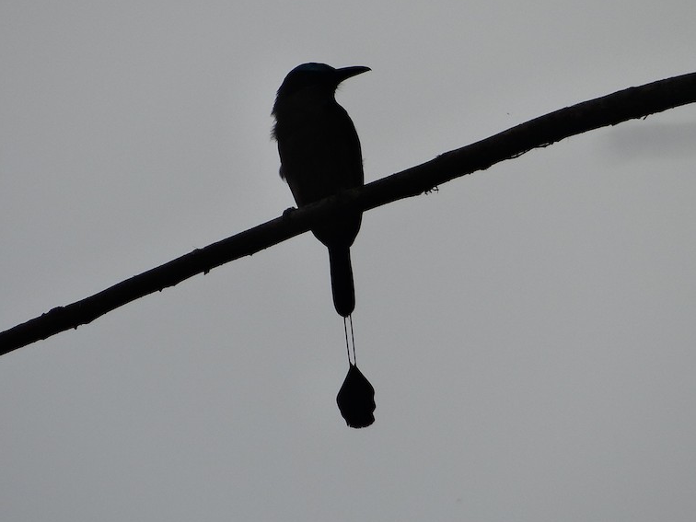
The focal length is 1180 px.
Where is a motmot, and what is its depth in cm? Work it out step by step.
Position in the image: (319, 179)
Edges: (306, 66), (362, 427)
Apparent span = √((362 - 306)² + (427 - 66)²) = 365 px
Real span ≈ 39.0 cm
Depth = focal length × real span / apparent span = 1180 × 39.0 / 365 = 126.1 cm
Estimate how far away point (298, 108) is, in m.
1.262
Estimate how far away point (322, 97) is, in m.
1.270
